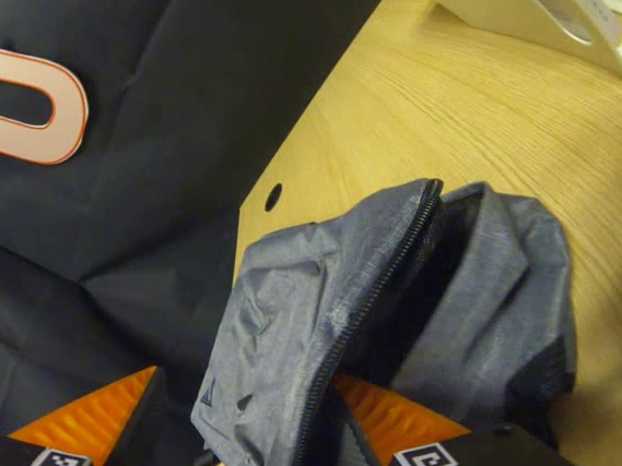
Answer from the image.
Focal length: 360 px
Q1. Straight-line distance, the point at (x=148, y=64) to the table near (x=516, y=153)?
A1. 0.564 m

Q2. I need to know: is the point at (x=243, y=134) nearer the camera than the table near (x=516, y=153) is? Return a boolean.
A2. false

Q3. Which of the point at (x=354, y=49) and the point at (x=254, y=122) is the camera farther from?
A3. the point at (x=254, y=122)

Q4. the depth at the point at (x=148, y=64)?
A4. 0.486 m

Q5. Tell me the distance from the viewpoint to the point at (x=125, y=170).
A5. 0.625 m

Q6. Compute the depth of the point at (x=10, y=213) in camera coordinates.
A6. 0.624 m

Q7. how far away is the point at (x=243, y=134) from the point at (x=125, y=170)
A7. 0.257 m

